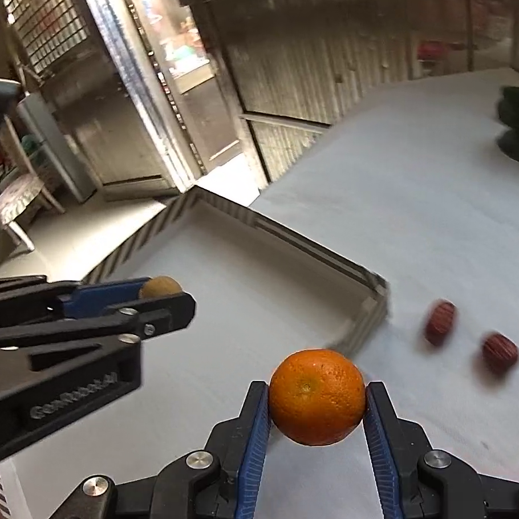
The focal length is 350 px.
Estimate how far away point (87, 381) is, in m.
0.09
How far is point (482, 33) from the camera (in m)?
0.38
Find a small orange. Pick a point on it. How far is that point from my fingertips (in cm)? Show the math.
Where the fingertips would meet: at (313, 400), depth ≈ 12.9 cm
Small orange: at (315, 389), depth ≈ 10.7 cm
Ahead = object depth − fingertip depth = 10.7 − 12.9 = -2.2 cm
Right of the fingertips ≈ 0.0 cm
Down from the fingertips ≈ -1.0 cm
Straight-line distance = √(ahead² + right² + down²) = √((-2.2)² + 0.0² + (-1.0)²) = 2.4 cm
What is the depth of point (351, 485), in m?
0.17
